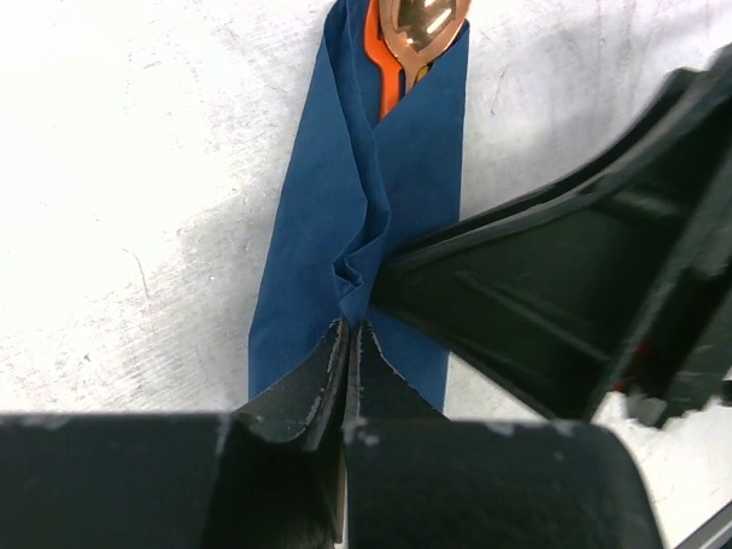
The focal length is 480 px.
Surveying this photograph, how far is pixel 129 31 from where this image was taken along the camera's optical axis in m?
0.173

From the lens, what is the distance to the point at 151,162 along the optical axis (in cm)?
17.9

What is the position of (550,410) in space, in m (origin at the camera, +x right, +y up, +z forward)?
(0.051, -0.038, 0.130)

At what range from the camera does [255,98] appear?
7.43 inches

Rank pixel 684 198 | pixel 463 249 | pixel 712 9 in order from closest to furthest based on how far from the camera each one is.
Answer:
pixel 684 198 < pixel 463 249 < pixel 712 9

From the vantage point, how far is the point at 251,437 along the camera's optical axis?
4.1cm

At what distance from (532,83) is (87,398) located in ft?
0.781

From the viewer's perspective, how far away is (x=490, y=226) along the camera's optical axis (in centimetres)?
14.1

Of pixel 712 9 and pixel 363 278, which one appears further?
pixel 712 9

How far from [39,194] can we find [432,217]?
15.1 centimetres

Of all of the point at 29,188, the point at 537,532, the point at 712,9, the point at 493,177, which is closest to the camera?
the point at 537,532

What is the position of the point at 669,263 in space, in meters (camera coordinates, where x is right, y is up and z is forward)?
(0.076, 0.003, 0.116)

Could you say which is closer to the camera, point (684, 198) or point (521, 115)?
point (684, 198)

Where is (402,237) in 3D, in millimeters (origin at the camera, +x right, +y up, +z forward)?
(15, 16, 203)

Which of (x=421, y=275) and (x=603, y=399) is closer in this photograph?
(x=603, y=399)

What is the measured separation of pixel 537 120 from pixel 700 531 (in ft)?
0.923

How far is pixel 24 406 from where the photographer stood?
0.571 feet

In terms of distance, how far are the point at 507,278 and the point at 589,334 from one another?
27 mm

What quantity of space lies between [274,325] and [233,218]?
0.046 metres

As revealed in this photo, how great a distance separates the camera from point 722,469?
0.298 m

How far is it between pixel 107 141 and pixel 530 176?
0.185 m

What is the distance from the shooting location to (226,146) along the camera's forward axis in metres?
0.187

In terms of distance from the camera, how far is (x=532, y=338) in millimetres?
137
